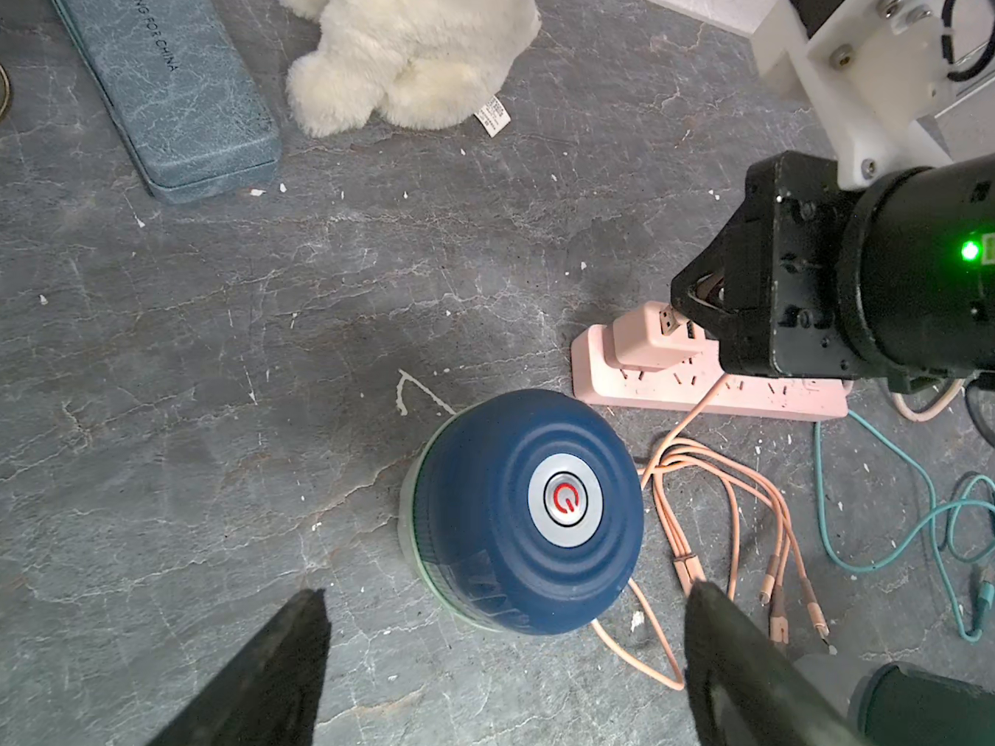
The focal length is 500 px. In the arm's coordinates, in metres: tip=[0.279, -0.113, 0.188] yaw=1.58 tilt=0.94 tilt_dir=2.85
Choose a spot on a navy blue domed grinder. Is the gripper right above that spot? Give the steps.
Navy blue domed grinder: at (519, 501)
Where the gripper would land: (371, 588)
Error right in the image ≈ 0.029 m
Error up in the image ≈ 0.028 m
Image right, in the arm's axes = (cos(yaw), sin(yaw)) = (cos(1.58), sin(1.58)) = (-0.009, 1.000)
Image up, in the arm's axes = (-sin(yaw), cos(yaw)) = (-1.000, -0.009)
Move = error right × image right + error up × image up = 0.029 × (-0.009, 1.000) + 0.028 × (-1.000, -0.009) = (-0.028, 0.029) m
New position = tip + move = (0.279, -0.113) + (-0.028, 0.029) = (0.251, -0.084) m
Distance to move = √((-0.028)² + 0.029²) = 0.040 m
Lined up (within 0.02 m)? 0.040 ≥ 0.02, so no
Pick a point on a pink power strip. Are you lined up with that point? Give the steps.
Pink power strip: at (618, 385)
Where the gripper would land: (371, 588)
Error right in the image ≈ 0.133 m
Error up in the image ≈ 0.106 m
Image right, in the arm's axes = (cos(yaw), sin(yaw)) = (cos(1.58), sin(1.58)) = (-0.009, 1.000)
Image up, in the arm's axes = (-sin(yaw), cos(yaw)) = (-1.000, -0.009)
Move = error right × image right + error up × image up = 0.133 × (-0.009, 1.000) + 0.106 × (-1.000, -0.009) = (-0.107, 0.132) m
New position = tip + move = (0.279, -0.113) + (-0.107, 0.132) = (0.172, 0.019) m
Distance to move = √((-0.107)² + 0.132²) = 0.170 m
Lined up (within 0.02 m)? 0.170 ≥ 0.02, so no
